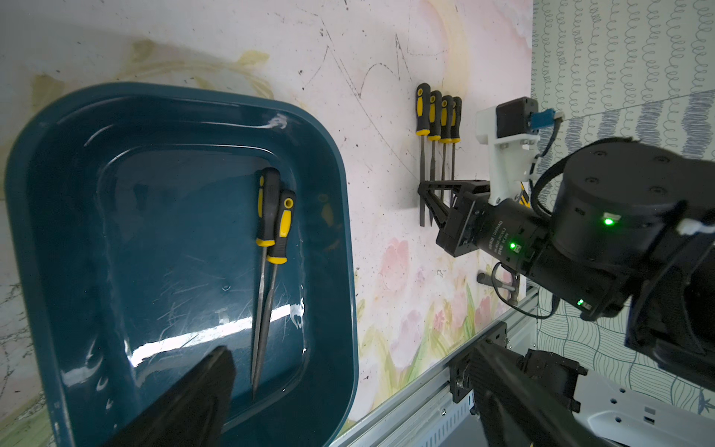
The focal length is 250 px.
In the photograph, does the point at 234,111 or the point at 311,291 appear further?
the point at 311,291

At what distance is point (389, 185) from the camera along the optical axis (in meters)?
0.318

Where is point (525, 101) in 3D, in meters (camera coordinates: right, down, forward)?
(0.158, -0.099, 0.228)

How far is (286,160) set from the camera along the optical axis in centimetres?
22.8

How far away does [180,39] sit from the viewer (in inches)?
7.17

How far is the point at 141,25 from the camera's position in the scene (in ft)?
0.554

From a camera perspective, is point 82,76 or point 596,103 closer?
point 82,76

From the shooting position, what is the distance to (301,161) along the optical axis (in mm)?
223

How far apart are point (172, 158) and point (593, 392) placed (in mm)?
532

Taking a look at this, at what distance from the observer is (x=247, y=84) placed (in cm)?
21.1

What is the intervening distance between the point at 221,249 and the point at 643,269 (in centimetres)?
30.0

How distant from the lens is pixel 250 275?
21.7 cm

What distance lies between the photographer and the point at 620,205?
14.3cm

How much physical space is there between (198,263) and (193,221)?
0.030 metres

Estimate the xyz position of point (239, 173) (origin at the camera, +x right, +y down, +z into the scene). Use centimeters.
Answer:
(-9.4, -3.4, 20.8)

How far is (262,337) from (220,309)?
0.044 m

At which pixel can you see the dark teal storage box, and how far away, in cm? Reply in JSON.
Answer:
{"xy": [155, 232], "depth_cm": 17.6}

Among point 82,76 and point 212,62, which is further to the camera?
point 212,62
